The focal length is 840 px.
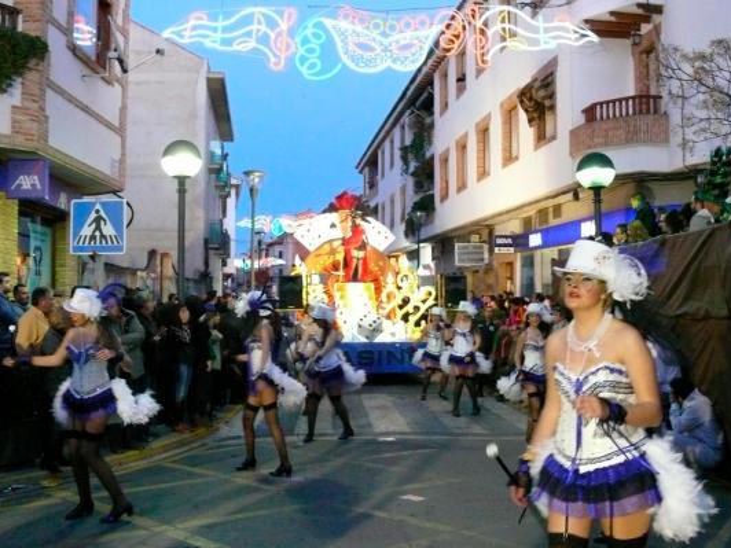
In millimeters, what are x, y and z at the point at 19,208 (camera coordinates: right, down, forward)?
(-6404, -1222, 15524)

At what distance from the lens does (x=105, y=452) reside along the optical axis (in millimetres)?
9627

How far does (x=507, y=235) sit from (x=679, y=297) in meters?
17.0

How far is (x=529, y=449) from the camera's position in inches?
154

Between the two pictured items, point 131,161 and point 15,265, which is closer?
point 15,265

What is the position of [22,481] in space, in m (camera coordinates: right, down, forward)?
(-3.38, 2.05, 8.26)

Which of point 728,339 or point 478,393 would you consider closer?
point 728,339

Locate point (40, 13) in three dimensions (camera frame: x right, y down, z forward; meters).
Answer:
(-5.33, -4.28, 13.75)

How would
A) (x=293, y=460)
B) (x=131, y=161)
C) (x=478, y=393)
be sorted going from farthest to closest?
1. (x=131, y=161)
2. (x=478, y=393)
3. (x=293, y=460)

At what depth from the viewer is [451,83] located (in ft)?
108

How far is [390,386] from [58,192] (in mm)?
8019

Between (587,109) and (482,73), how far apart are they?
9.30 m

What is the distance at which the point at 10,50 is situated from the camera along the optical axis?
1305 cm

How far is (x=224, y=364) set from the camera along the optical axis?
14149 mm

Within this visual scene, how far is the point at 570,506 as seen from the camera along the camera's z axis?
11.8ft

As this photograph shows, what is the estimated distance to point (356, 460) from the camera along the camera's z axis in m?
9.25

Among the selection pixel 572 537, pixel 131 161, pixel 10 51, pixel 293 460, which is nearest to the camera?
pixel 572 537

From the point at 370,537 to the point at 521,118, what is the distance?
2023 cm

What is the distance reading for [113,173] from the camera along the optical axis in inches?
732

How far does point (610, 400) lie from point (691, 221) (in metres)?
5.69

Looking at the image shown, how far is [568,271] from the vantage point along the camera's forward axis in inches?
150

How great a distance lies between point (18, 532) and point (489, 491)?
3.97 m

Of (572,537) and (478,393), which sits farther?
(478,393)
